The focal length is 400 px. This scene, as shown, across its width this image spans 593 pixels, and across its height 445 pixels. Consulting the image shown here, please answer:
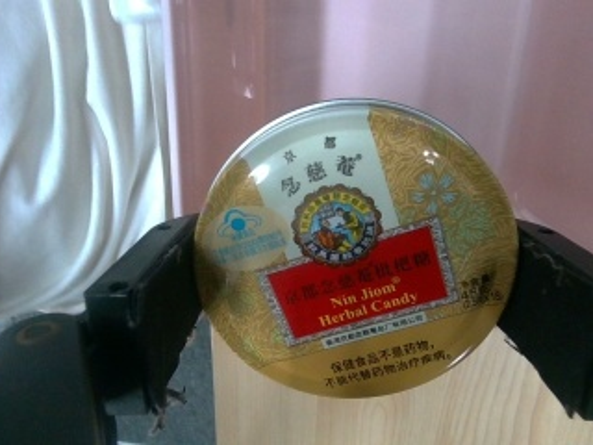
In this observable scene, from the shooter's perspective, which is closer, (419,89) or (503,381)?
(419,89)

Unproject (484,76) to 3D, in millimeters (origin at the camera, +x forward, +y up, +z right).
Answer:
(226, 83, 107)

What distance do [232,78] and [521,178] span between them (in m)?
0.184

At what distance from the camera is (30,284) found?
337 mm

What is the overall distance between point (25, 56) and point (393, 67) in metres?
0.239

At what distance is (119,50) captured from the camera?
10.44 inches

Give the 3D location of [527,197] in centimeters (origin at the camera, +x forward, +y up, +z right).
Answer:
(24.3, 1.5, 14.2)

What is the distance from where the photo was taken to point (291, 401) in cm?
30.9

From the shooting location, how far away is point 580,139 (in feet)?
0.748

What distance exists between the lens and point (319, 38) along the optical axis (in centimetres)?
23.0

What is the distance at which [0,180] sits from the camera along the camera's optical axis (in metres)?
0.295

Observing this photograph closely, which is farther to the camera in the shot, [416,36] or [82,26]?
[82,26]

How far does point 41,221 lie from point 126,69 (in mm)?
137

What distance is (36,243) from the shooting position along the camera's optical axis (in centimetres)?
31.9

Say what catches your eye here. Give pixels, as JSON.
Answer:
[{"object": "round glossy gold candy tin", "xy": [358, 245]}]

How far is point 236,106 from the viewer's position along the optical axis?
24.4cm

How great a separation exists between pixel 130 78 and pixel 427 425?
33.0 cm
